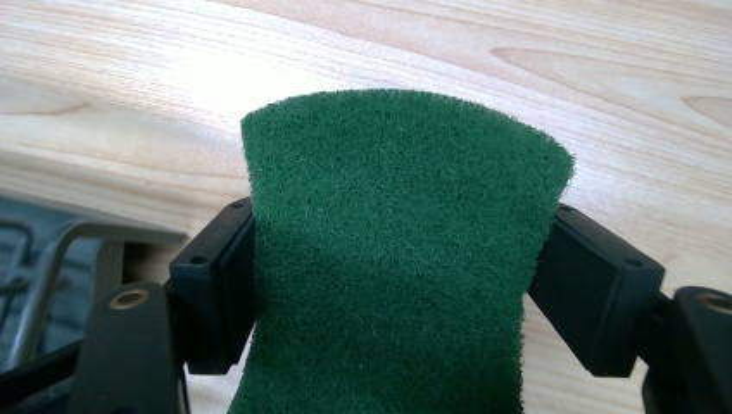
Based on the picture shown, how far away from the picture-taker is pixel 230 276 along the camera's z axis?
0.07 meters

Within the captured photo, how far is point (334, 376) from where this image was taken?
3.01 inches

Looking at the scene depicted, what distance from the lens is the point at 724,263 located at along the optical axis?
13.8 cm

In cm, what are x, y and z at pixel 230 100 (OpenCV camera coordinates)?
(-5.4, -4.3, 15.1)

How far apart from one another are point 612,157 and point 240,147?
145mm

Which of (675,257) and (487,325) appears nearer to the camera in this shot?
(487,325)

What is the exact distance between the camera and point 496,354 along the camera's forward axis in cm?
7.5

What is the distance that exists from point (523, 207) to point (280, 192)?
0.05 meters

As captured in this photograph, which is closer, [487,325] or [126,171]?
[487,325]

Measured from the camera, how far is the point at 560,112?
0.482ft

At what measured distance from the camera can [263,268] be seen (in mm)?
78

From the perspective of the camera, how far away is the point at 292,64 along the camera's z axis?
152mm

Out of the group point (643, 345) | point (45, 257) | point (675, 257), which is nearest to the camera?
point (643, 345)

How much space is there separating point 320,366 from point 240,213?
0.124ft

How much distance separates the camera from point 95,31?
15.6cm

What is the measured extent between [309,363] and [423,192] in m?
0.04

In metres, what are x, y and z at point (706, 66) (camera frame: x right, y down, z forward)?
(0.136, -0.056, 0.148)

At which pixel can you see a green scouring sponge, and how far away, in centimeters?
[397, 259], 7.4 centimeters
